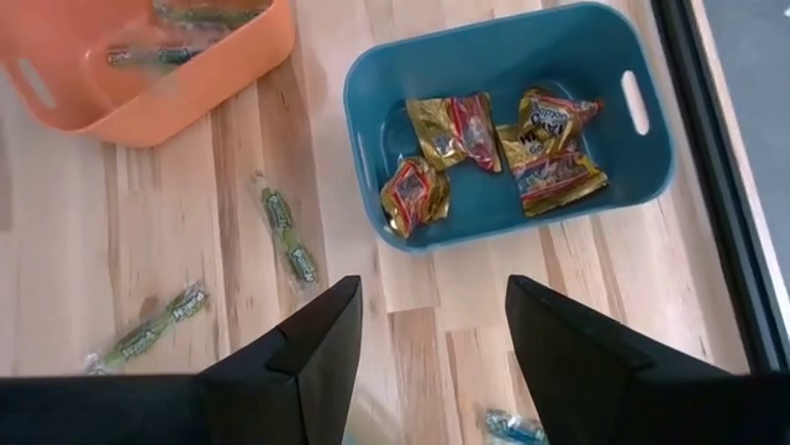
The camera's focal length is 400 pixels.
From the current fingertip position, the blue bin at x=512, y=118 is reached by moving 8.3 cm to the right, 2.0 cm up and 25.8 cm forward.
